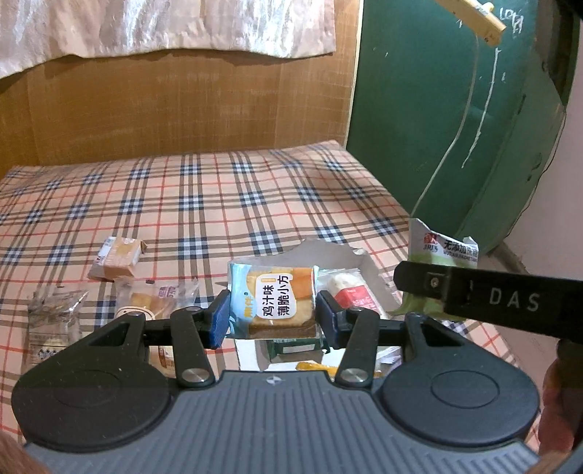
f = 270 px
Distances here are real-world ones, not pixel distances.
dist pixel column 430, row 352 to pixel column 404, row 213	441 mm.
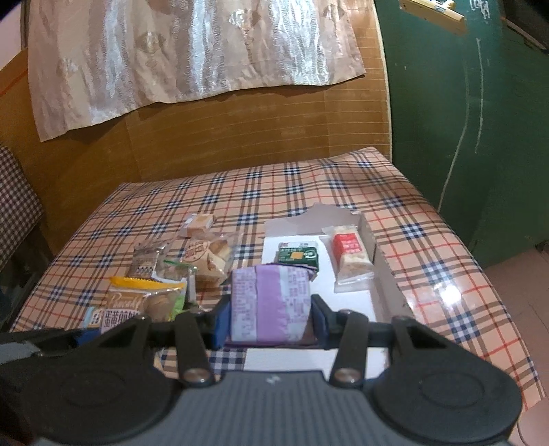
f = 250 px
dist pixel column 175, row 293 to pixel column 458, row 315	331 mm.
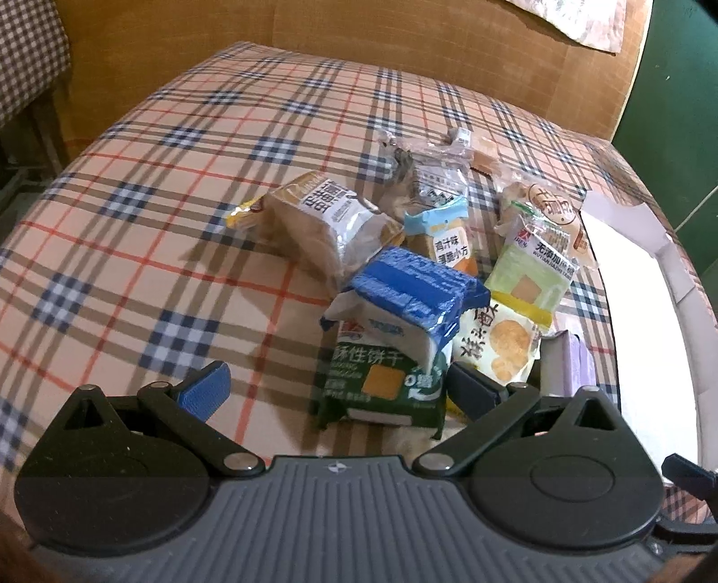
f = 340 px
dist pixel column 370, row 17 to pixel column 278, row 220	662 mm.
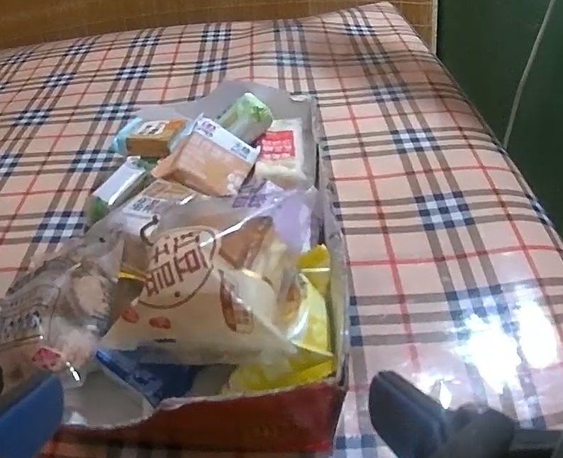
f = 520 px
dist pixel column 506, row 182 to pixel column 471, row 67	559 mm.
